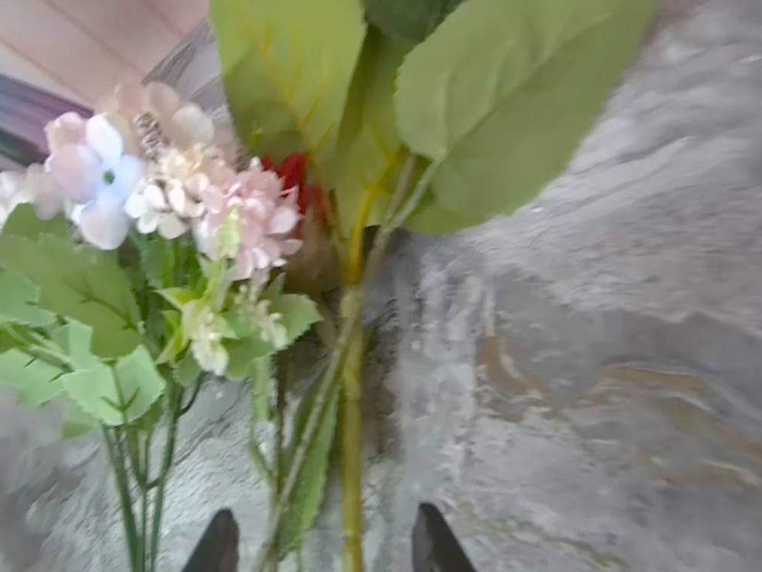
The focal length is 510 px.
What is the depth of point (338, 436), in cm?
21.3
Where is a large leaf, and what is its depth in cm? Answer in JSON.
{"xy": [512, 77], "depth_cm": 17.9}
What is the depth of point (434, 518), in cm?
8.7
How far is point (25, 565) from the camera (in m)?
0.359
